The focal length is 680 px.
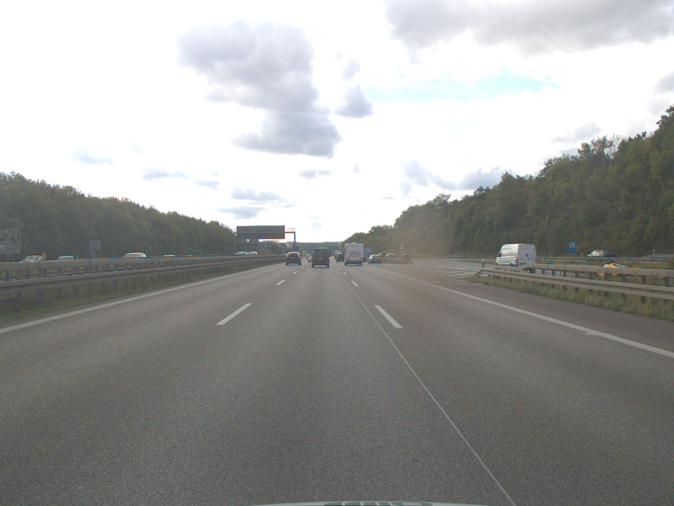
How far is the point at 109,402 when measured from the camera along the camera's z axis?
692cm

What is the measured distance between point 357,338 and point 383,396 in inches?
201

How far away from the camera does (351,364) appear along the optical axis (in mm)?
9427

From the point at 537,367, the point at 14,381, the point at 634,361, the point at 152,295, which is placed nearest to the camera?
the point at 14,381

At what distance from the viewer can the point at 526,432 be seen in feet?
19.4

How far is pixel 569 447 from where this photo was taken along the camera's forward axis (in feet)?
17.9

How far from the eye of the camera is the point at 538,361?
988 cm

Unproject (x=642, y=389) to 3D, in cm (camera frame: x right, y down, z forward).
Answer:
(355, 151, 787)

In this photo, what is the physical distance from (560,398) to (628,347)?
16.0ft

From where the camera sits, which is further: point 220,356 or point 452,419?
point 220,356

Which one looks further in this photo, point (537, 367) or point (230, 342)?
point (230, 342)

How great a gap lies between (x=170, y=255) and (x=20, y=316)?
20602mm

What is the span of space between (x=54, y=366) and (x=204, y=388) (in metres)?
2.53

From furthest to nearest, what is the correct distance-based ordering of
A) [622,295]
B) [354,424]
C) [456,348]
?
[622,295] > [456,348] > [354,424]

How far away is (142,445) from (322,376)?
3.33 meters

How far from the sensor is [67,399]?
7.08 metres

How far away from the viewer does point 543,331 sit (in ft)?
45.4

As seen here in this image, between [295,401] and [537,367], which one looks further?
[537,367]

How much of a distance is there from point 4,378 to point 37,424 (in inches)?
99.5

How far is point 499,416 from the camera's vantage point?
644 cm

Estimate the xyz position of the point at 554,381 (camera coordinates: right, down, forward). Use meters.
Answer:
(2.67, 1.51, 8.34)

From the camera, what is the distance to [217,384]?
7.93 meters

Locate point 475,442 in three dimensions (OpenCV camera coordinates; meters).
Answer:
(1.13, 1.48, 5.56)
